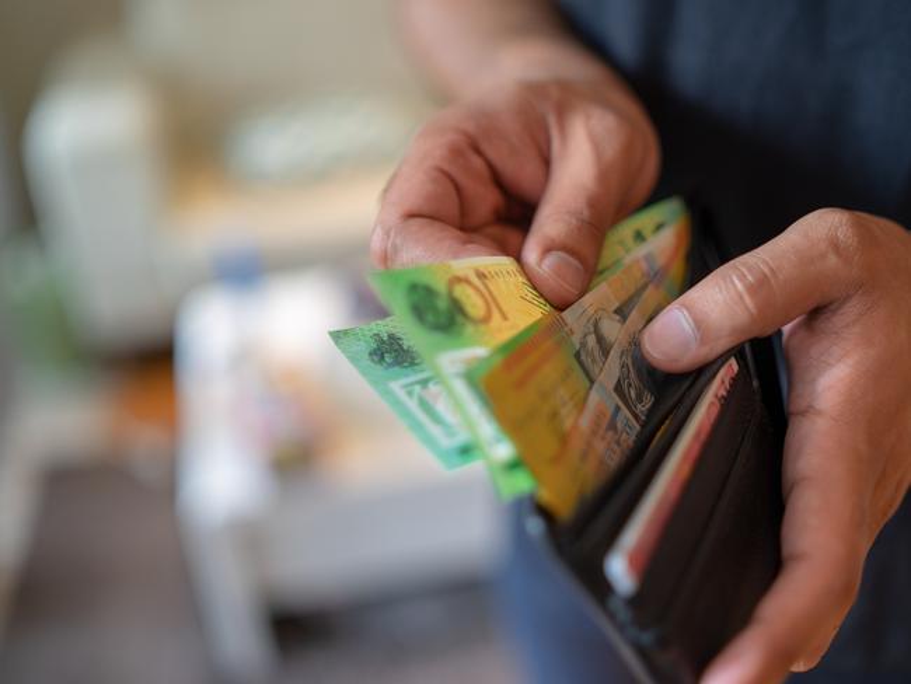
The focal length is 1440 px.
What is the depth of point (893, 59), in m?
0.543
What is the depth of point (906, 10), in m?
0.535
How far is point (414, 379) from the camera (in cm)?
45.4
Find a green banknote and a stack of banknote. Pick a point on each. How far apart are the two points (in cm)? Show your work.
Green banknote: at (464, 338), depth ~ 43.2 cm
Stack of banknote: at (524, 360), depth ~ 42.7 cm
Gap across the image ~ 1.9 cm
Depth gap = 43.2 - 42.7 = 0.5 cm
Straight-line distance = sqrt(gap across the image**2 + depth gap**2) = sqrt(1.9**2 + 0.5**2) = 2.0 cm
